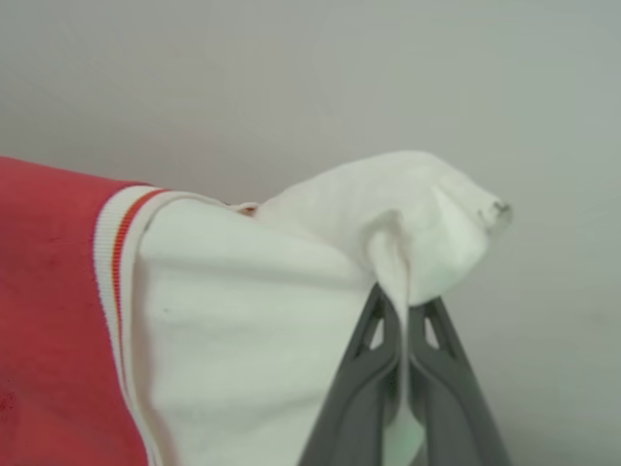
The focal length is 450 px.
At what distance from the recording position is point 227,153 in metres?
0.312

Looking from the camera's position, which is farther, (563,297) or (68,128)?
(68,128)

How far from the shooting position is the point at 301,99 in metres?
0.276

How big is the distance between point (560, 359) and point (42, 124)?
0.416 meters

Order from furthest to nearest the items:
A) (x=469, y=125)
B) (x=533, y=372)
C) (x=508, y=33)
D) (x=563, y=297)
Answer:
(x=533, y=372)
(x=563, y=297)
(x=469, y=125)
(x=508, y=33)

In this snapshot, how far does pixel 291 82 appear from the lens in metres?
0.274

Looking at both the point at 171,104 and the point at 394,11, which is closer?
the point at 394,11

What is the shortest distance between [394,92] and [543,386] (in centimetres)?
26.4

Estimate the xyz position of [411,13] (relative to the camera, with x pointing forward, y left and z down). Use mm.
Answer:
(233, -52, -114)

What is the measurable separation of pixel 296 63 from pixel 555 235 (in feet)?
0.624

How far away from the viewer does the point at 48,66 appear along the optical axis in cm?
32.1

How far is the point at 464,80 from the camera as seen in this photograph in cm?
23.9

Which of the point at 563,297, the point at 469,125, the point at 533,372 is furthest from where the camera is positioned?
the point at 533,372

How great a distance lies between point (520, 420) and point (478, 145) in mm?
262

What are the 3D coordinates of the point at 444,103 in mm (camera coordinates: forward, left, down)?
(249, -75, -74)

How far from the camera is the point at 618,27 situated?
0.201 meters

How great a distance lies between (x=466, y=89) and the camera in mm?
241

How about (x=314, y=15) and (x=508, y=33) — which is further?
(x=314, y=15)

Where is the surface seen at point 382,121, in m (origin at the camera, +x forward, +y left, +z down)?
(0.266, -0.042, -0.067)

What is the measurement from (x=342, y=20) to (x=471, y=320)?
0.723 feet

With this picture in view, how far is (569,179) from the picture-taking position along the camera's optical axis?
24.4 centimetres

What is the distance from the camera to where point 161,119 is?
0.315 m

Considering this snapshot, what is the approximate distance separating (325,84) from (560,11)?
5.13 inches
